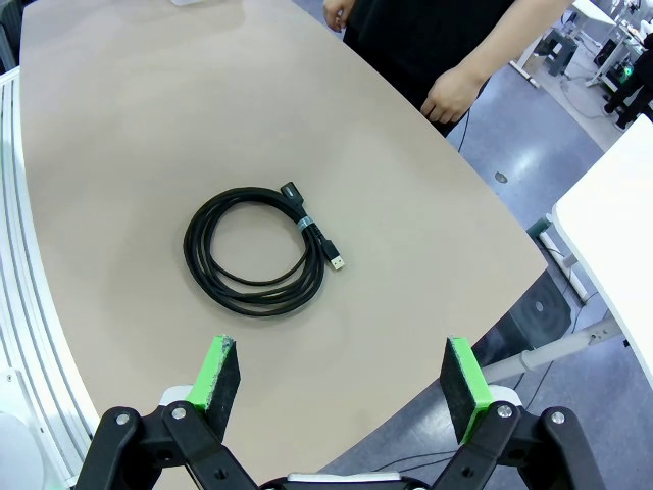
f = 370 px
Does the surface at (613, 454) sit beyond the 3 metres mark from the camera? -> Nope
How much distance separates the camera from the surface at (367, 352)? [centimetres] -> Around 38.2 centimetres
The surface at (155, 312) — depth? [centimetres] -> Around 35.1 centimetres
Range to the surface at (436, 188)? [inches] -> Around 20.0 inches
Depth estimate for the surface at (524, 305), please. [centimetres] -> Around 101.6 centimetres
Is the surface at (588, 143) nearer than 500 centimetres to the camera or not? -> Yep
